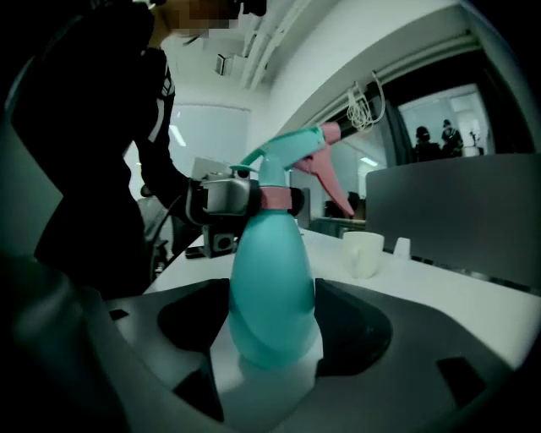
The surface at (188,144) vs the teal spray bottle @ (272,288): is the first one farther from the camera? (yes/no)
Yes
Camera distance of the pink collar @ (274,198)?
8.5 centimeters
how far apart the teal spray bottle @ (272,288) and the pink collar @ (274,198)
5.6 centimeters
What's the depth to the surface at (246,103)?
149.2 centimeters
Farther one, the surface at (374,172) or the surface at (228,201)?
The surface at (374,172)
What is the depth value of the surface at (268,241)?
7.3 centimeters
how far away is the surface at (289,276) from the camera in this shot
6.8 centimeters
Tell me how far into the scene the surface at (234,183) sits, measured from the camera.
7.9 centimeters
